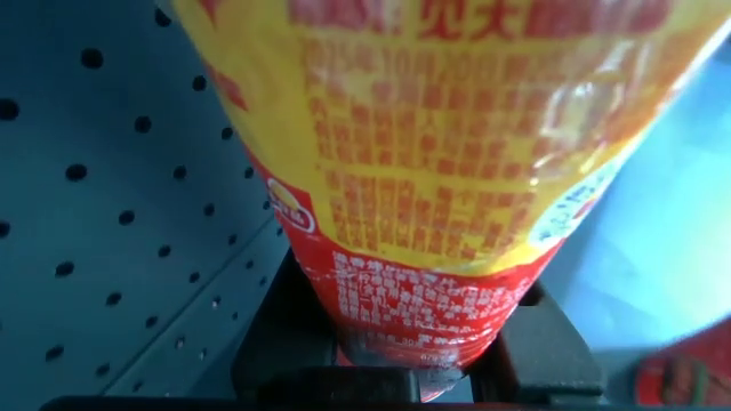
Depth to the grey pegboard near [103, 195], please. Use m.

~0.121 meters

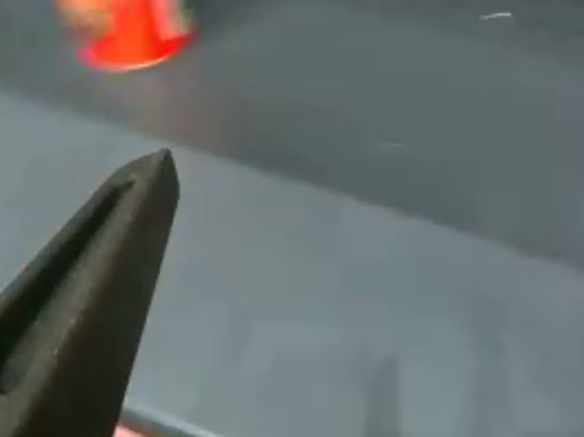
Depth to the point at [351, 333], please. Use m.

~0.335 meters

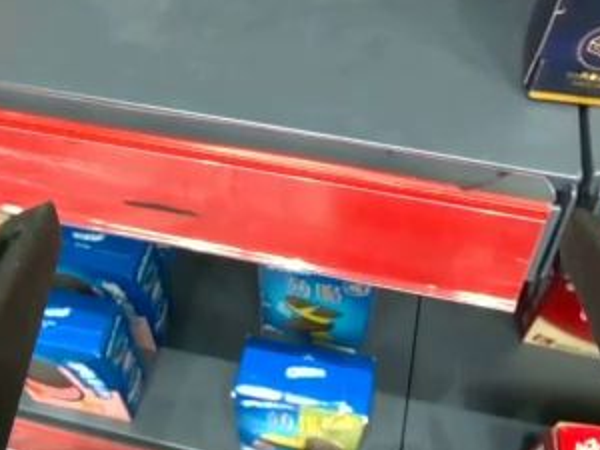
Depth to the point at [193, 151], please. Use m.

~0.216 meters

